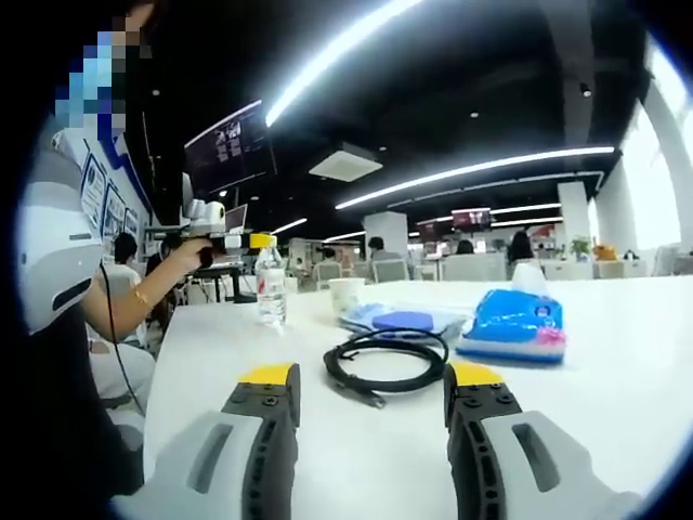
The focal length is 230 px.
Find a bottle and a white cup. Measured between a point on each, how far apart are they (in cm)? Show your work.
Bottle: at (271, 273), depth ≈ 41.2 cm
White cup: at (344, 289), depth ≈ 43.5 cm
Difference across the image ≈ 14.4 cm
Depth difference = 43.5 − 41.2 = 2.3 cm
Total distance = √(difference across the image² + depth difference²) = √(14.4² + 2.3²) = 14.6 cm
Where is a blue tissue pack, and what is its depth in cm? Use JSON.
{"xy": [518, 325], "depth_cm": 20.2}
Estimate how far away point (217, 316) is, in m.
0.48
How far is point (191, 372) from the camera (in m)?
0.19
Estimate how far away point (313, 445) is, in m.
0.11
